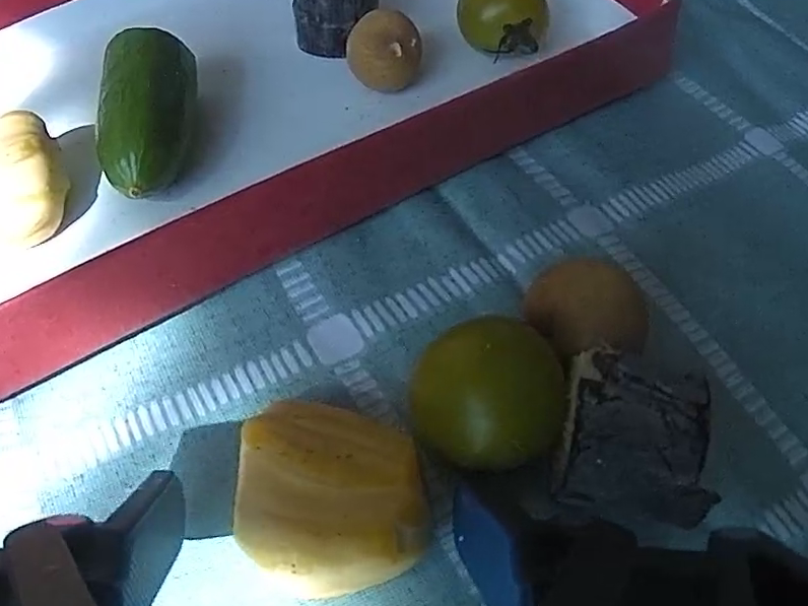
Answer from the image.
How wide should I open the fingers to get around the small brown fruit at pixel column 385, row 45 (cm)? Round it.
3 centimetres
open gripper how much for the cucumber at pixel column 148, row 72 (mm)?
31 millimetres
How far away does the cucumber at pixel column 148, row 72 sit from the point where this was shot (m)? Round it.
0.23 metres
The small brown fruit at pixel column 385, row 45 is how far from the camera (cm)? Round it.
25 centimetres
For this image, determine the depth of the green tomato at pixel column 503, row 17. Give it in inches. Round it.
10 inches
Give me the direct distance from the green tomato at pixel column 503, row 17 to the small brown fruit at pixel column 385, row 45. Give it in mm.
46 millimetres
